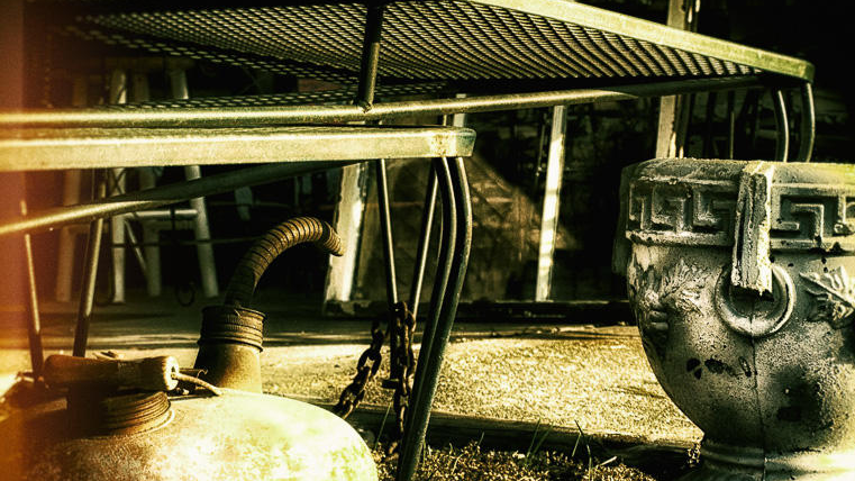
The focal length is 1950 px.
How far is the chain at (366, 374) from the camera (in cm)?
265.0
